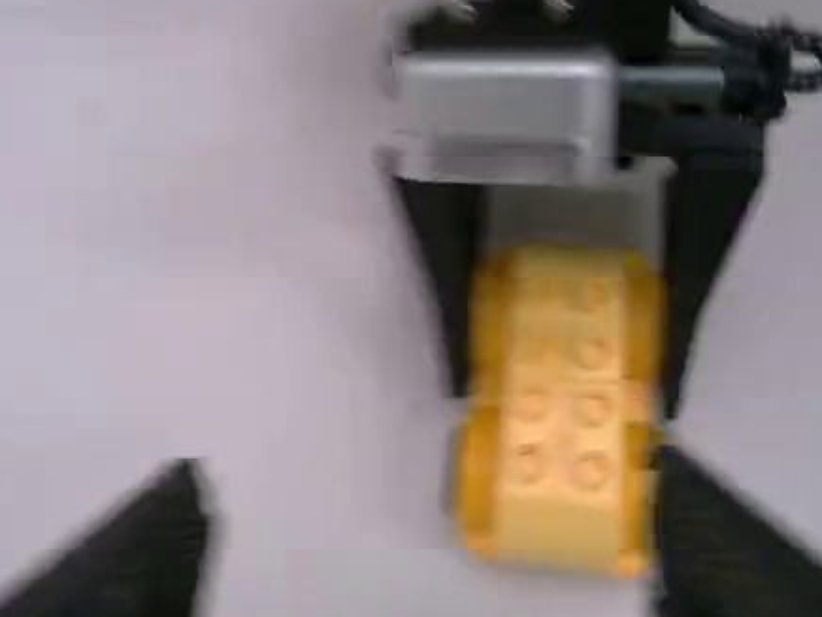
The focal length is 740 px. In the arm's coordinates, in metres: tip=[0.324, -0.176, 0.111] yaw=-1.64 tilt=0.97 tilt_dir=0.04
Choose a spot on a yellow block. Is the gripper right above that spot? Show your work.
Yellow block: pixel (555, 485)
Where the gripper would land: (503, 563)
Error right in the image ≈ 0.016 m
Error up in the image ≈ 0.018 m
Image right, in the arm's axes = (cos(yaw), sin(yaw)) = (cos(-1.64), sin(-1.64)) = (-0.069, -0.998)
Image up, in the arm's axes = (-sin(yaw), cos(yaw)) = (0.998, -0.069)
Move = error right × image right + error up × image up = 0.016 × (-0.069, -0.998) + 0.018 × (0.998, -0.069) = (0.017, -0.017) m
Goal = tip + move = (0.324, -0.176) + (0.017, -0.017) = (0.341, -0.193) m
Length of the move = √(0.017² + (-0.017)²) = 0.024 m
Lined up (within 0.02 m)? 0.024 ≥ 0.02, so no
